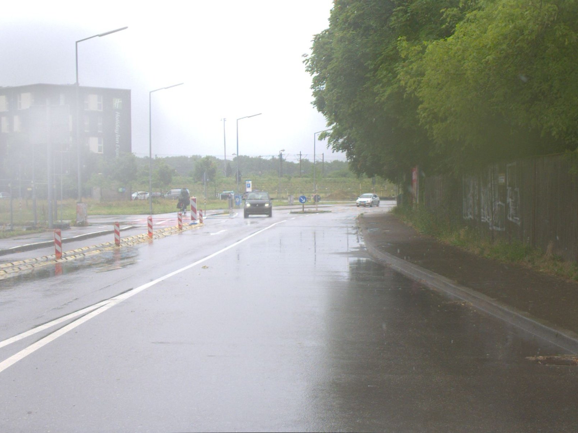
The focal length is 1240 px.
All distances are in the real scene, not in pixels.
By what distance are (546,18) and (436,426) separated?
8003 mm

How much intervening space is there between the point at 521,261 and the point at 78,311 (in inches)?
424

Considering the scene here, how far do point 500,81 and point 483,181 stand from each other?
17.5 meters

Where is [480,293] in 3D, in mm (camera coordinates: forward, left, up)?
(17892, -2754, -1107)

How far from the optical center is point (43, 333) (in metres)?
13.1

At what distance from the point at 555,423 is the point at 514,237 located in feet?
62.1

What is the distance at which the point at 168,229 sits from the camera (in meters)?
47.5

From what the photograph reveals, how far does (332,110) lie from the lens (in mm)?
39022

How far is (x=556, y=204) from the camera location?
23642 mm

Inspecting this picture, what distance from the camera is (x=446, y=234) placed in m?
35.7

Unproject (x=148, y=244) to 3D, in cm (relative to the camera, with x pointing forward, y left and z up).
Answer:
(3940, 447, -88)

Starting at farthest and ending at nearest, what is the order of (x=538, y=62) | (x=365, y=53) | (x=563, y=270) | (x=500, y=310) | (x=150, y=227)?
(x=150, y=227), (x=365, y=53), (x=563, y=270), (x=538, y=62), (x=500, y=310)

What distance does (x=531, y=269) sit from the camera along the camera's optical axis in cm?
2168

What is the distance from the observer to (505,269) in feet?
71.9

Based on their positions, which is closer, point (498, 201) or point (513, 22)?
point (513, 22)

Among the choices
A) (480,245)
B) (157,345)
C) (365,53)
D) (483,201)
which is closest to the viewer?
(157,345)

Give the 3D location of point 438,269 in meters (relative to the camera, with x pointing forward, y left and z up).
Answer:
(22.46, -2.71, -0.95)

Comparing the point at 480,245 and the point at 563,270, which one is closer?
the point at 563,270

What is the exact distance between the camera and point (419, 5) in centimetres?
2588

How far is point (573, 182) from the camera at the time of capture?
73.9 feet

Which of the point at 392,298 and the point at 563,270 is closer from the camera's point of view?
the point at 563,270

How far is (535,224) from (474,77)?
9677 mm

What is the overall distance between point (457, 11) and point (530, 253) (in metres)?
5.08
